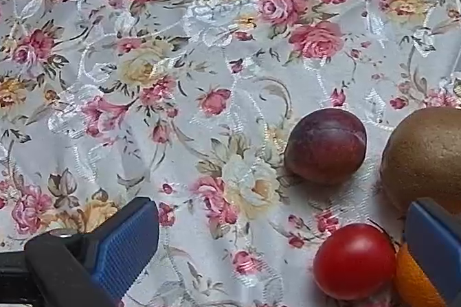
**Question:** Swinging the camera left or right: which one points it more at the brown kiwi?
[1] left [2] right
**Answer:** [2] right

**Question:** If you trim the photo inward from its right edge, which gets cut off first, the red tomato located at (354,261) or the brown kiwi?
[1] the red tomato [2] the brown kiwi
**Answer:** [2] the brown kiwi

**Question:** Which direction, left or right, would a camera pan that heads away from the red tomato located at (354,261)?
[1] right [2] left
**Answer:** [2] left

